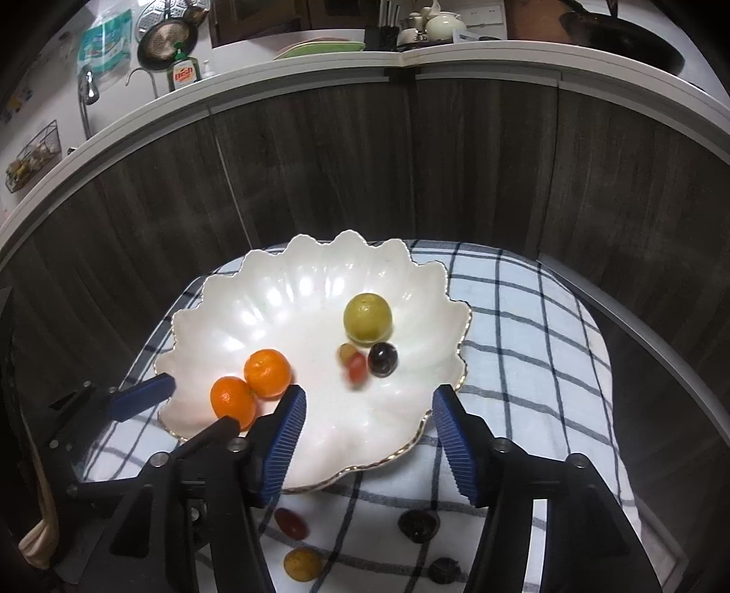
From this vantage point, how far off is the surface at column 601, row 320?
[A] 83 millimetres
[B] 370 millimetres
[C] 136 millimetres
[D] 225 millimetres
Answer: [B] 370 millimetres
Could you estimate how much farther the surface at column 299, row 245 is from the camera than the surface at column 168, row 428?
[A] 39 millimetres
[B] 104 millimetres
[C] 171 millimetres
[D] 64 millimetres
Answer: [C] 171 millimetres
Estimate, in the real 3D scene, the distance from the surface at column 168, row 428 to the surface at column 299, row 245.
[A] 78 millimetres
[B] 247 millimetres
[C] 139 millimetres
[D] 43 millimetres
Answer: [B] 247 millimetres
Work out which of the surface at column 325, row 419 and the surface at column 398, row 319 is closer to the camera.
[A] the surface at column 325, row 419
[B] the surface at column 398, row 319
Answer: [A] the surface at column 325, row 419
